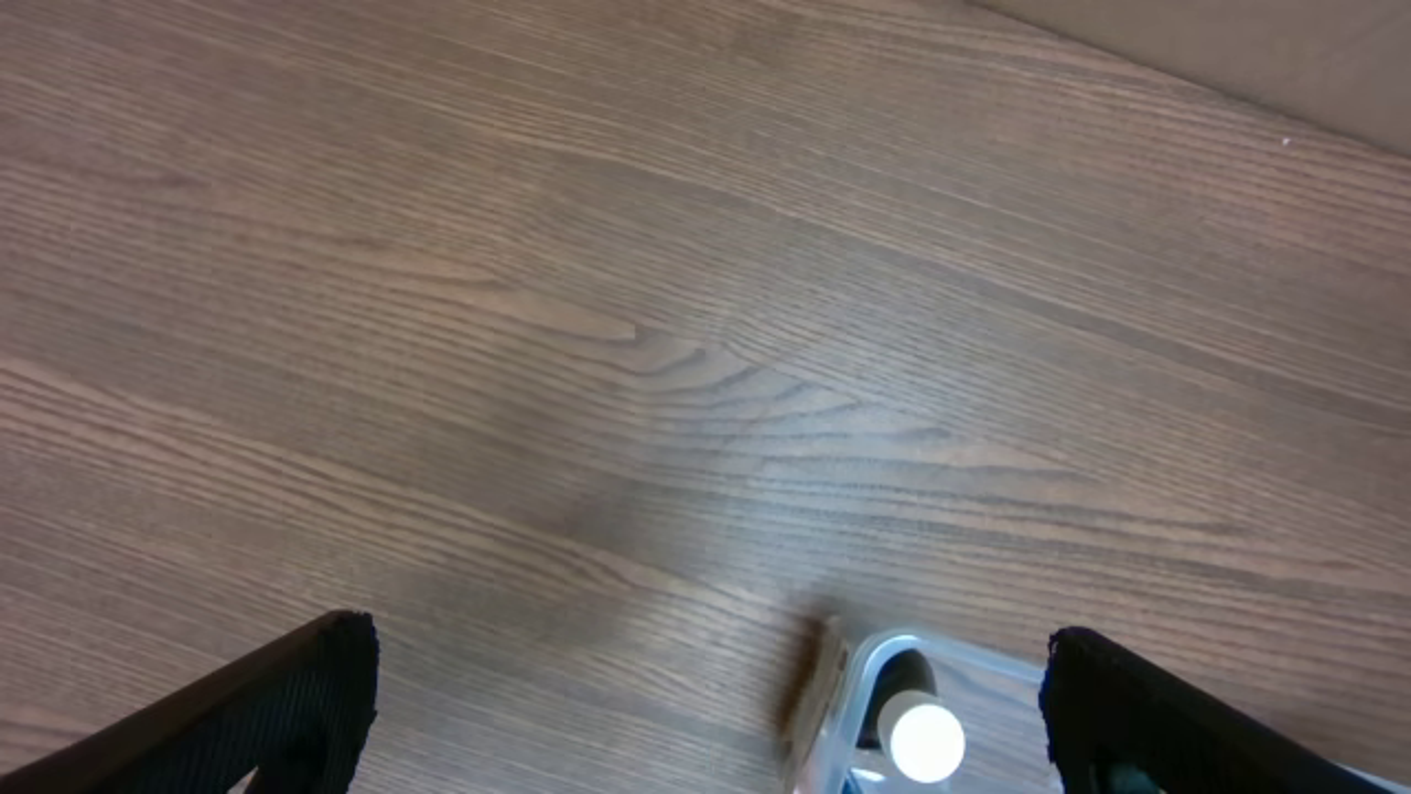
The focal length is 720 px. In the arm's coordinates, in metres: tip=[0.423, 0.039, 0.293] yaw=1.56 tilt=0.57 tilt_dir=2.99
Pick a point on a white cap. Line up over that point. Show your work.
White cap: at (918, 726)
Where the gripper would land: (657, 518)
Gap right in the image ≈ 0.101 m
Gap up in the image ≈ -0.073 m
Image right, in the arm's axes = (cos(yaw), sin(yaw)) = (cos(1.56), sin(1.56)) = (0.011, 1.000)
Image up, in the arm's axes = (-sin(yaw), cos(yaw)) = (-1.000, 0.011)
Move = gap right × image right + gap up × image up = 0.101 × (0.011, 1.000) + (-0.073) × (-1.000, 0.011) = (0.074, 0.100) m
Goal = tip + move = (0.423, 0.039) + (0.074, 0.100) = (0.497, 0.139) m
Length of the move = √(0.074² + 0.100²) = 0.124 m
Already lined up (within 0.02 m)? 0.124 ≥ 0.02, so no
